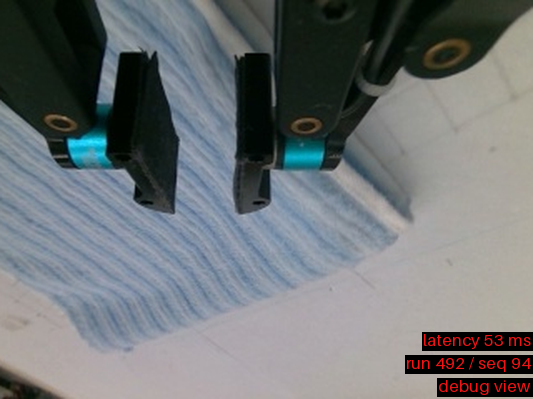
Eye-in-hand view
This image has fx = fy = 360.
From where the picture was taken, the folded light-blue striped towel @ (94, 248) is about 22.6 centimetres away.
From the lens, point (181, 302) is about 23.7 centimetres away.
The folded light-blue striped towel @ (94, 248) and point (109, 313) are 6.6 centimetres apart.
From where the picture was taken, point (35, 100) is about 6.0 centimetres away.
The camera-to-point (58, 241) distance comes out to 22.7 centimetres.
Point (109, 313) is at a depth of 26.3 centimetres.
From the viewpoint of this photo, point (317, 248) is 18.4 centimetres away.
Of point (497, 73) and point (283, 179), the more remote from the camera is point (283, 179).
